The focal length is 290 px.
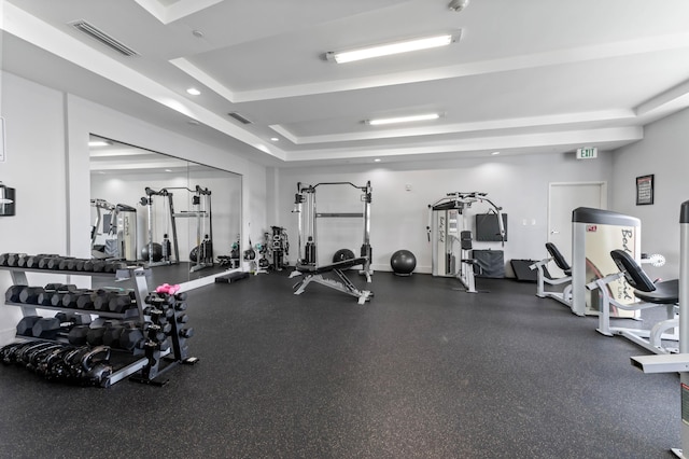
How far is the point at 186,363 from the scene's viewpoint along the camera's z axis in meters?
2.33

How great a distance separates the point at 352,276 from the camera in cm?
611

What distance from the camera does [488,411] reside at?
5.77 ft

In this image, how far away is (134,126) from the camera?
146 inches

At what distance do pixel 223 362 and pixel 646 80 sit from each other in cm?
514

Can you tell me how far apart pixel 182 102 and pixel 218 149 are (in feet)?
6.10

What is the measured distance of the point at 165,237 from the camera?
4984mm

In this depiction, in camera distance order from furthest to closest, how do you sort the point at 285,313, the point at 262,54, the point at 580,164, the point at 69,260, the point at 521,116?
the point at 580,164 → the point at 521,116 → the point at 285,313 → the point at 262,54 → the point at 69,260

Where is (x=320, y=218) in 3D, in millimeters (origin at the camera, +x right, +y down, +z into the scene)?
(-570, -266, 6934)

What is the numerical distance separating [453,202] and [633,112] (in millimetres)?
2651

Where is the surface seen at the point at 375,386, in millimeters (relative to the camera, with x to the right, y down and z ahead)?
(210, 1071, 2014)

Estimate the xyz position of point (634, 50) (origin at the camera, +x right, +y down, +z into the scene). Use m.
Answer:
(2.57, -1.59, 2.61)

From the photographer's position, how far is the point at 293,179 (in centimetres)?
719

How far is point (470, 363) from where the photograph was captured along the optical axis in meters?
2.34

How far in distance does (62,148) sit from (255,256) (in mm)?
3839

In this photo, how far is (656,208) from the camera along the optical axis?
4297mm

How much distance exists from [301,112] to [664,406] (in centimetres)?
423

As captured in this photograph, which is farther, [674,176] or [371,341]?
[674,176]

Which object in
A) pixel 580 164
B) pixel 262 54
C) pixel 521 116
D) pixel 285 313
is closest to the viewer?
pixel 262 54

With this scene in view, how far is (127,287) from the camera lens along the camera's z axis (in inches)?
152

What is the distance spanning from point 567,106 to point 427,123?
187 cm

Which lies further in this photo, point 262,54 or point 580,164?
point 580,164

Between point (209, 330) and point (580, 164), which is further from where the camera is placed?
point (580, 164)
